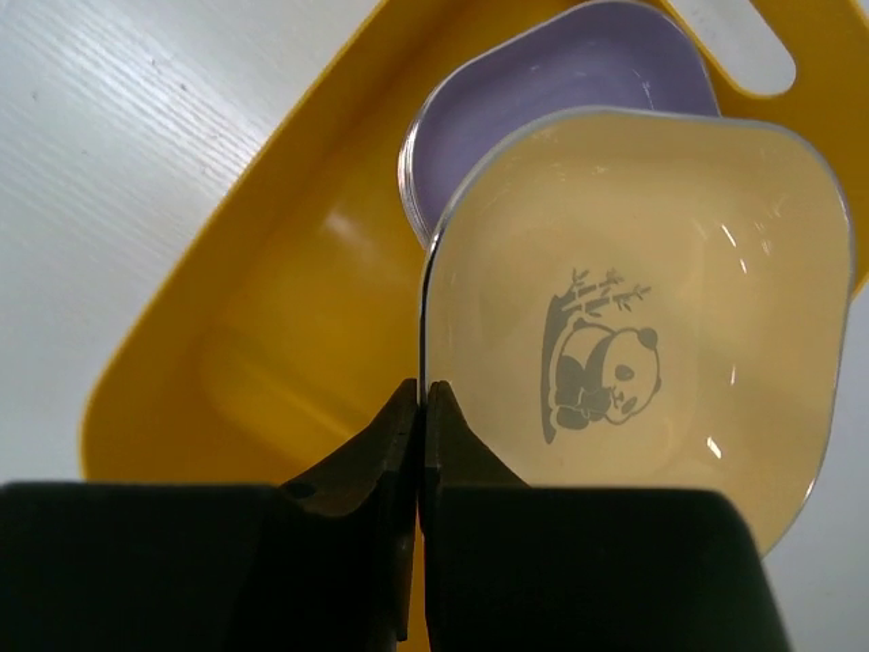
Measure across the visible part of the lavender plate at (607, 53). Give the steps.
Real size ≈ 13.8 cm
Edge pixels: (398, 172), (692, 40)
Apparent size = √((692 − 398)² + (172 − 40)²) = 322 px
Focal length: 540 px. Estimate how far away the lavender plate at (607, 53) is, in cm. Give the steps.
Depth = focal length × real size ÷ apparent size = 540 × 13.8 ÷ 322 = 23.1 cm
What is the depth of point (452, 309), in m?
0.151
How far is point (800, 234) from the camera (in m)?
0.152
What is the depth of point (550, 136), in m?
0.141
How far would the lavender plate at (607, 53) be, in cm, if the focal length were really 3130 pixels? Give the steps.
Depth = focal length × real size ÷ apparent size = 3130 × 13.8 ÷ 322 = 134.1 cm
